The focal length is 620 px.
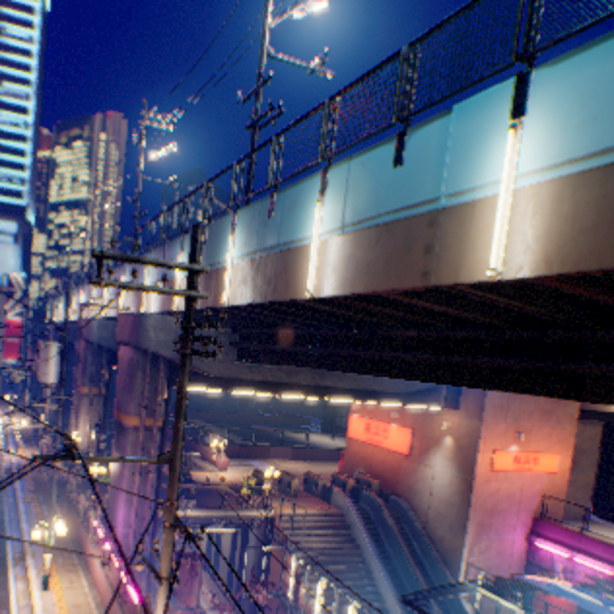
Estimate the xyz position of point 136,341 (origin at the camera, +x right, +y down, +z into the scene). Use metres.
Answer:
(-6.72, 1.45, 23.96)

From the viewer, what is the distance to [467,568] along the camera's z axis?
30.6 m

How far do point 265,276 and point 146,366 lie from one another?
10.9 metres

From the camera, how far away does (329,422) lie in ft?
230

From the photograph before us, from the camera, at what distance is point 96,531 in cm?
2117

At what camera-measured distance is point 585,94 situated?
7751 mm

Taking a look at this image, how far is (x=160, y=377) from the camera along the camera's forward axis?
80.0 ft

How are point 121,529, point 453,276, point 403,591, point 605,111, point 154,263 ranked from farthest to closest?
point 403,591
point 121,529
point 154,263
point 453,276
point 605,111

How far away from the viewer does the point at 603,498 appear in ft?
129

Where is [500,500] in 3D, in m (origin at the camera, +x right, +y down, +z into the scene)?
(9.83, 10.10, 31.63)

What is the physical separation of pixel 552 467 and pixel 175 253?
23034mm

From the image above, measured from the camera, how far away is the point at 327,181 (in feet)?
42.5

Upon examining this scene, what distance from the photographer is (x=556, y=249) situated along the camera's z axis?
771cm

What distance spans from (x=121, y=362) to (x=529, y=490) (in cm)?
2188

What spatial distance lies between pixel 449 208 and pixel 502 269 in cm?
157

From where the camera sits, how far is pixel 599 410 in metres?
35.4

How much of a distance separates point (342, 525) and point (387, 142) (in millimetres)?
24867

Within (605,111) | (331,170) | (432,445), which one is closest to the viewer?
(605,111)

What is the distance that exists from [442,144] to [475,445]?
2410cm

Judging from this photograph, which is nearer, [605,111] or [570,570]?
[605,111]

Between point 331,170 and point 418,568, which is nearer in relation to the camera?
point 331,170

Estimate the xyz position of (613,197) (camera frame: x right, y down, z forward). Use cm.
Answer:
(317, -105, 719)

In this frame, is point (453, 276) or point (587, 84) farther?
point (453, 276)
